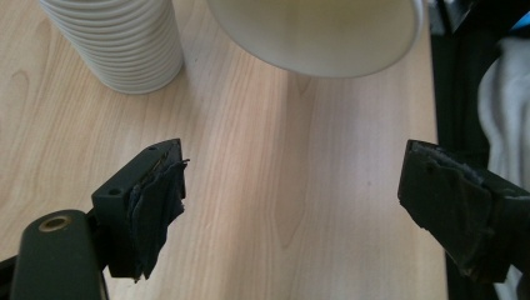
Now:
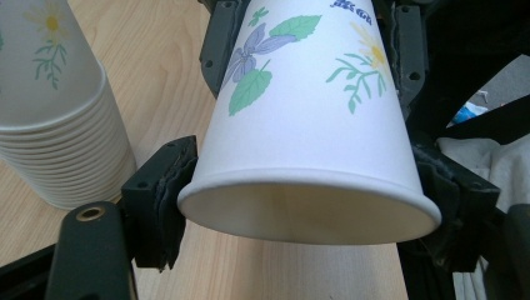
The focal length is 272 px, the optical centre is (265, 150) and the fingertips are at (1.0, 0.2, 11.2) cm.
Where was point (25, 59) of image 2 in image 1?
out of view
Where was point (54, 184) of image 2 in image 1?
[108, 63]
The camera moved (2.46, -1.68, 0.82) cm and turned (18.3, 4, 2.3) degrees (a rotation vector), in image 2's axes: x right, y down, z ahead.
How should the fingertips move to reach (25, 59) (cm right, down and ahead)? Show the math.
Match in image 1: out of view, so can't triangulate
Estimated depth ≈ 11.5 cm
Right of the camera = (x − centre x) × depth ÷ focal length = (25 − 265) × 11.5 ÷ 272 = -10.1 cm
Down from the camera = (y − centre y) × depth ÷ focal length = (59 − 150) × 11.5 ÷ 272 = -3.8 cm
From the fingertips = (right, down, depth) − fingertips = (-10.1, -3.8, 11.5) − (1.0, 0.2, 11.2) = (-11.1, -4.0, 0.3) cm
Between the fingers? no
